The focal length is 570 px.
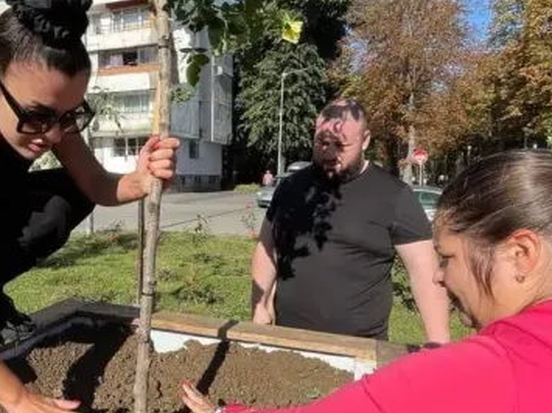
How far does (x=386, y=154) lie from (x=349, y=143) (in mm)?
30591

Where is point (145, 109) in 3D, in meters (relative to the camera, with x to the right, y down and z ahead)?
(-7.17, -5.30, 30.32)

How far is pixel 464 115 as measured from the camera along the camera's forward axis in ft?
73.4

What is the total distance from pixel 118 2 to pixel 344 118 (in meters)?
30.2

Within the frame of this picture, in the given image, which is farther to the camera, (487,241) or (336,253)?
(336,253)

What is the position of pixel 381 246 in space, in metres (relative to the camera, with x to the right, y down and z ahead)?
(0.51, 0.20, 3.00)

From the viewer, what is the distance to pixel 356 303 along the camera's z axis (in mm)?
3045

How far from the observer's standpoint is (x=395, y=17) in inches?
842

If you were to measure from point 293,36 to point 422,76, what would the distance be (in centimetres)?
2100

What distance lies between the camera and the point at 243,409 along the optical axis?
1332 mm

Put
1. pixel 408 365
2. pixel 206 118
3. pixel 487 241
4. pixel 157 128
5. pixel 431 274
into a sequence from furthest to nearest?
pixel 206 118 > pixel 431 274 > pixel 157 128 > pixel 487 241 > pixel 408 365

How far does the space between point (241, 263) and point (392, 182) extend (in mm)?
5932

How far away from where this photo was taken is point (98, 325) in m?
2.70

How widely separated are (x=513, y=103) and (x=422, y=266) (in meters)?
19.6

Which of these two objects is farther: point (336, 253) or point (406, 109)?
point (406, 109)

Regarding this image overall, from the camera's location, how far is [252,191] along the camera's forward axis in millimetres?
34106

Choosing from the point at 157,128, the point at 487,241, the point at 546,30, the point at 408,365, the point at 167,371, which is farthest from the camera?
the point at 546,30

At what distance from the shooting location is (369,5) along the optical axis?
70.3ft

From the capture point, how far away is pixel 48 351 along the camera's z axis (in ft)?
7.49

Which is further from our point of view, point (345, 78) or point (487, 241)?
point (345, 78)

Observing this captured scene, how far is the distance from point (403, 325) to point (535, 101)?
1614 cm

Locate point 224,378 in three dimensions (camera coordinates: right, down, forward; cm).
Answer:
(-21, 68, 227)

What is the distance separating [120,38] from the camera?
99.0ft
